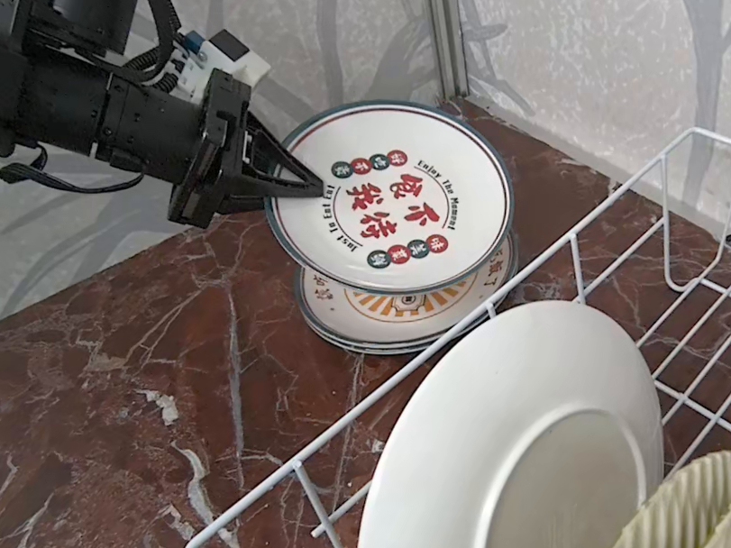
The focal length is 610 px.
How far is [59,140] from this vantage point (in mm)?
451

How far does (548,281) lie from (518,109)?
0.323 metres

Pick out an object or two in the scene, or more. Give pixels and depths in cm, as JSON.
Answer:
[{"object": "larger plain-backed white ceramic plate", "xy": [507, 510], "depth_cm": 25.1}]

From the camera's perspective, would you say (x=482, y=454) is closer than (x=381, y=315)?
Yes

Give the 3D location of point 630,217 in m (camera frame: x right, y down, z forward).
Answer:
(0.264, -0.053, 0.568)

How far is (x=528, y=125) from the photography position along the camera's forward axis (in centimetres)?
76.3

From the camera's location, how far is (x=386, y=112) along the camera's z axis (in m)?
0.566

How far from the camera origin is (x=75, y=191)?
2.341 ft

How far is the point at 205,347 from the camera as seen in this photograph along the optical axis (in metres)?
0.586

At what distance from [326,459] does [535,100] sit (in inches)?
19.78

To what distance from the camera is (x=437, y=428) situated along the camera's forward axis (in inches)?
9.87

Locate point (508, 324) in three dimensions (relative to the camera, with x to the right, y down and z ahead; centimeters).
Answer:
(6.6, 2.2, 27.2)

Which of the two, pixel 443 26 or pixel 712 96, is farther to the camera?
pixel 443 26

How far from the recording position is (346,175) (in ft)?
1.781

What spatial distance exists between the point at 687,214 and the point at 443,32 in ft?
1.326

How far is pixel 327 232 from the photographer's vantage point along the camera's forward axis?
19.99 inches

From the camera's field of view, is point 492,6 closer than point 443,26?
Yes

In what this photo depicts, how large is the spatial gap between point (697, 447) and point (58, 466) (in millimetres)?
480
